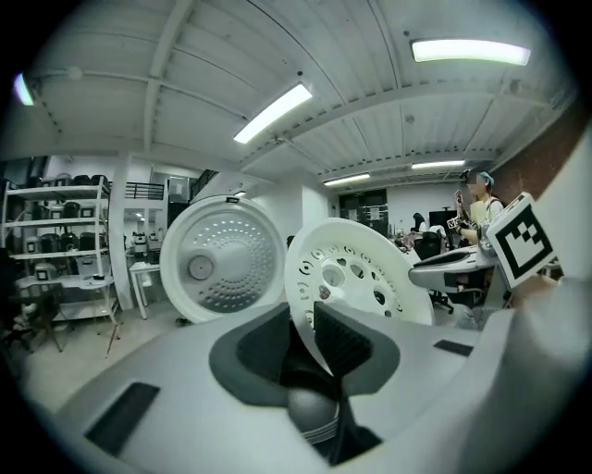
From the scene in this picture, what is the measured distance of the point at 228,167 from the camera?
110.25 inches

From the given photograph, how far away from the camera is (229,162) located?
9.186 feet

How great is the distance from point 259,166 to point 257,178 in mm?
356

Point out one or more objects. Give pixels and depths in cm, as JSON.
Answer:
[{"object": "tray", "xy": [364, 277], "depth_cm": 16.1}, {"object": "open lid", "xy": [223, 260], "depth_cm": 24.5}]

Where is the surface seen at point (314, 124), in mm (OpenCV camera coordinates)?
(222, -1620, 1720)

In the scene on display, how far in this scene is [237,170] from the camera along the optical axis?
2.97 m

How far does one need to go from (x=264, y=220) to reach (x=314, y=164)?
3.47 m

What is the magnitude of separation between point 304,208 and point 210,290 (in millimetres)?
3410

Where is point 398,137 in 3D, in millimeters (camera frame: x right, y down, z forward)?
(1846, -1832, 1967)

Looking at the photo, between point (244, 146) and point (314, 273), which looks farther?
point (244, 146)

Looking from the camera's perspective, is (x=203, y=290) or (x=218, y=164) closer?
(x=203, y=290)

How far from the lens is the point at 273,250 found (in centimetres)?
32.8

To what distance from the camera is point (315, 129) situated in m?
1.76

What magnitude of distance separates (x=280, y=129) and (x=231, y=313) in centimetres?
257.0

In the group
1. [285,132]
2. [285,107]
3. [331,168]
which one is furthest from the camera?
[331,168]

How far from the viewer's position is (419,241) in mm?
1720

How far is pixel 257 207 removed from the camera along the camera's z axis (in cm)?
29.6

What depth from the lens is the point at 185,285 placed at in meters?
0.19
